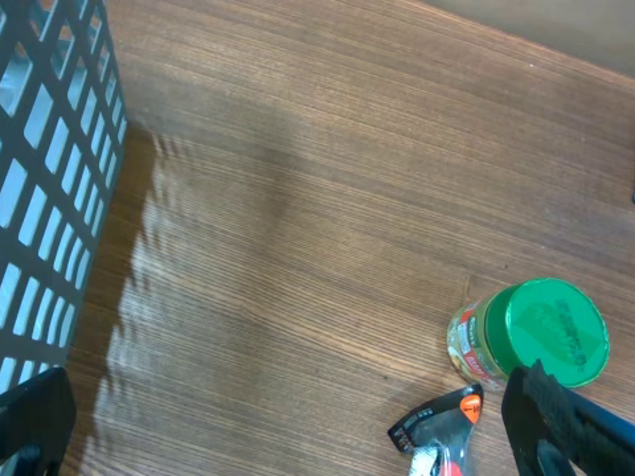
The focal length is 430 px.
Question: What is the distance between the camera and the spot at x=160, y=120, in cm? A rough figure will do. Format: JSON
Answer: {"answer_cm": 37}

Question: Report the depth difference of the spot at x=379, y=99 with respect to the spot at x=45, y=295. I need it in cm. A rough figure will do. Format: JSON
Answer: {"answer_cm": 20}

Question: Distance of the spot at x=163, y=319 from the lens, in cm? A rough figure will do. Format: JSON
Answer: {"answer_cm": 31}

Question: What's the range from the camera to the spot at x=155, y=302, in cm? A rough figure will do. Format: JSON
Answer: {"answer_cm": 32}

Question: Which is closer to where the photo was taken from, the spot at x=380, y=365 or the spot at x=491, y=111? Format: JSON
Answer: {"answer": "spot at x=380, y=365"}

